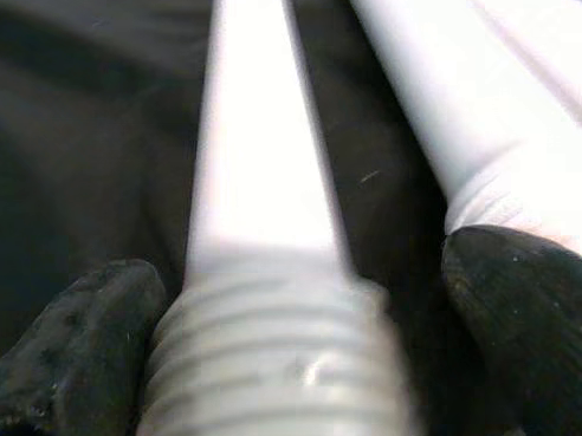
Input: Is it more than 2.3 in from the camera to point [120, 280]? (yes/no)
Output: Yes
Input: what is distance of point [276, 218] to the camera
Report lengths in inches. Roughly is fine.
Output: Point [276, 218] sits about 4 in away.
Input: Which one's nearer, point [317, 219] or point [135, 310]?
Output: That would be point [135, 310].
